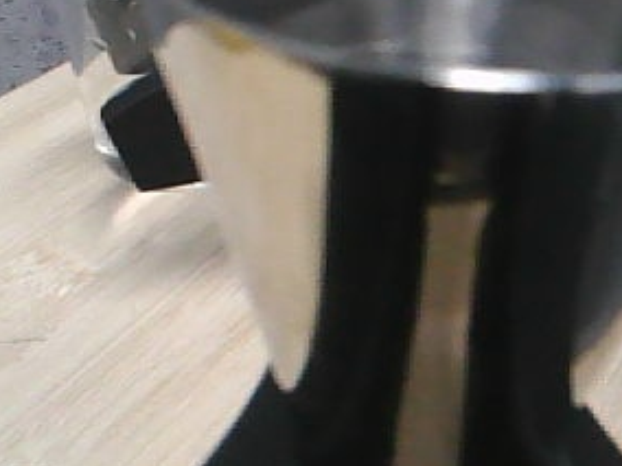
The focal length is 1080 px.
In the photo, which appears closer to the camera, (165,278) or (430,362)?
(430,362)

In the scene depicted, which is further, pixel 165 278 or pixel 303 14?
pixel 165 278

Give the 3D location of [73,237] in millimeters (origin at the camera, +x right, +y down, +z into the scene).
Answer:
(-59, 1, 281)

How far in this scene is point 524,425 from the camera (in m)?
0.08

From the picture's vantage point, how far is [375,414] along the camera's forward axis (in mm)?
77

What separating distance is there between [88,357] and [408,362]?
186mm

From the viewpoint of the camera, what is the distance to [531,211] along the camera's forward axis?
6.4cm

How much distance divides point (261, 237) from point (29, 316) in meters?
0.20

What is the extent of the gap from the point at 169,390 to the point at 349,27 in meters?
0.16

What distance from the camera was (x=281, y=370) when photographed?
0.08 m

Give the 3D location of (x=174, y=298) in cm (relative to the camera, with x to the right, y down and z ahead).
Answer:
(-3.2, 1.5, 26.6)

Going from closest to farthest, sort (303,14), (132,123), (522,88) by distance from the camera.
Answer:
1. (522,88)
2. (303,14)
3. (132,123)

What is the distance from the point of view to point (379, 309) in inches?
2.80

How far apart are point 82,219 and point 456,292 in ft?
0.75

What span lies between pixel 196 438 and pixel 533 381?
0.17 metres

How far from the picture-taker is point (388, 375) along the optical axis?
0.07 meters

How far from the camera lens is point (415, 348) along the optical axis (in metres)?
0.07

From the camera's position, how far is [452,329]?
0.07 metres

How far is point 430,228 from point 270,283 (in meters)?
0.02

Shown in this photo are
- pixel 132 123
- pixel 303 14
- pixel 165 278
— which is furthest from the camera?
pixel 165 278

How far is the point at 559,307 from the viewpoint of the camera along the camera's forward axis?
0.07m

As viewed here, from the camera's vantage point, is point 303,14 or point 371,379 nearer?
point 371,379

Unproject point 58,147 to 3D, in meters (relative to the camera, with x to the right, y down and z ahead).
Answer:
(-0.070, -0.024, 0.311)
